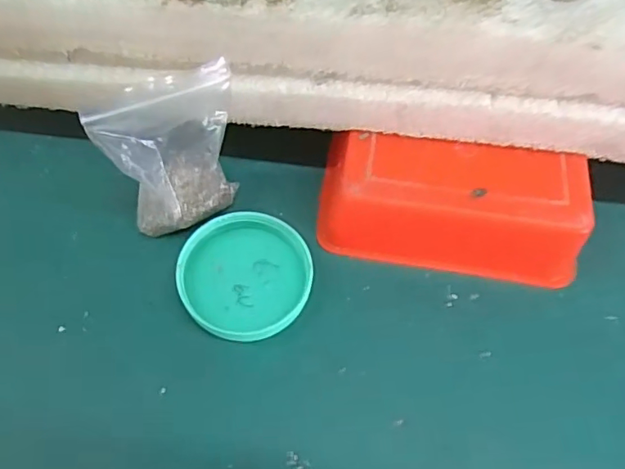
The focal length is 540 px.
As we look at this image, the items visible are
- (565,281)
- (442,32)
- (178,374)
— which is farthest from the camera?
(565,281)

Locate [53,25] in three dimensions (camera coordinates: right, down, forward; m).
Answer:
(-0.120, -0.097, 0.239)

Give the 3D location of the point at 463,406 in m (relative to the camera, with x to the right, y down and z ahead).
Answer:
(0.068, 0.078, 0.250)

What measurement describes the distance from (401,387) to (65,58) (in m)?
0.230

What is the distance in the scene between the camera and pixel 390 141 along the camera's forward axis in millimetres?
274

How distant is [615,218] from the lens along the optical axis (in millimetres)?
297

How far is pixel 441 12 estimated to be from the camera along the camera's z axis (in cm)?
22.1

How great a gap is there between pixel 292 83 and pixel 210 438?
16.8 cm

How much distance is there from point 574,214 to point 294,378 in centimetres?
14.6

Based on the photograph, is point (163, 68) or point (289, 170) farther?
point (289, 170)

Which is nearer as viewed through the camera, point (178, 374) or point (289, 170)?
point (178, 374)

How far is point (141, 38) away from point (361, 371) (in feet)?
0.613

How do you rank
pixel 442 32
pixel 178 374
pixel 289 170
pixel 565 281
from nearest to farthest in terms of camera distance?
pixel 442 32 → pixel 178 374 → pixel 565 281 → pixel 289 170

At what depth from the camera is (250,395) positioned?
0.246 meters

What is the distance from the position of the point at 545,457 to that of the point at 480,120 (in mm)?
152

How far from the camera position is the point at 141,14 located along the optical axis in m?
0.231

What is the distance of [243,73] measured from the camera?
0.254 metres

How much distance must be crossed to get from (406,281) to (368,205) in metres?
0.047

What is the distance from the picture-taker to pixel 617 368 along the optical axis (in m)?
0.265

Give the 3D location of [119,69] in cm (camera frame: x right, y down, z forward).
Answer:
(-9.7, -8.2, 26.0)

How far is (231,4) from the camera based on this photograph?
0.732 ft

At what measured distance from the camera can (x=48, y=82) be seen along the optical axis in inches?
10.49
